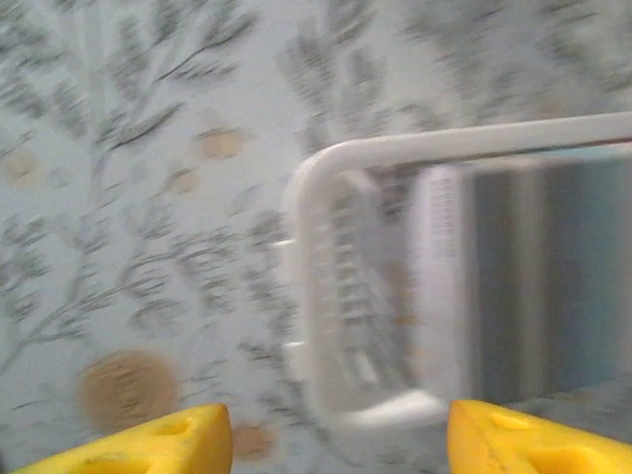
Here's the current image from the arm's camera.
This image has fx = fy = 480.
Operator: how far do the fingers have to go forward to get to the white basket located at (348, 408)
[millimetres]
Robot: I'd say 60 mm.
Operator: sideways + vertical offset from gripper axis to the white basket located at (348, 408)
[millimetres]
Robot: It's 4 mm to the right and 54 mm down in the gripper's frame.
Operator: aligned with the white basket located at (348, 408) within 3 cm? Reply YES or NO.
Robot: NO
